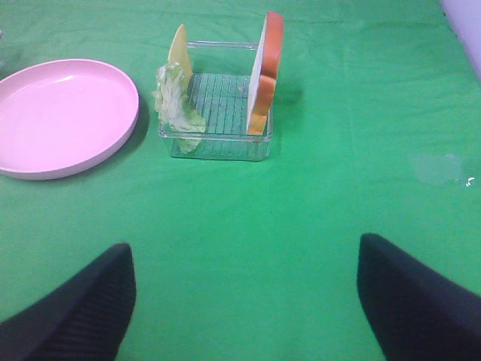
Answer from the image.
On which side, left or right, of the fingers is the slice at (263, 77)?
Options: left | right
right
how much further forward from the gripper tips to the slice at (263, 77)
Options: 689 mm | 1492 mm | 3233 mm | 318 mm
318 mm
